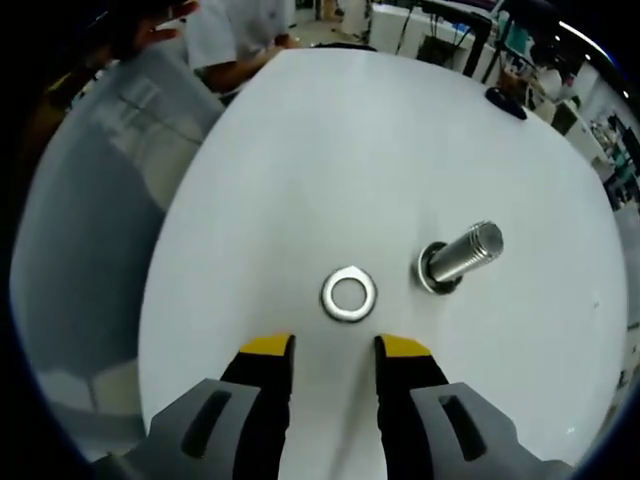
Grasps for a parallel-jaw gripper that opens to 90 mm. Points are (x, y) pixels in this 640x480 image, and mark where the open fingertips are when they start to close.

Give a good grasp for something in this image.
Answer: [[439, 227], [472, 292]]

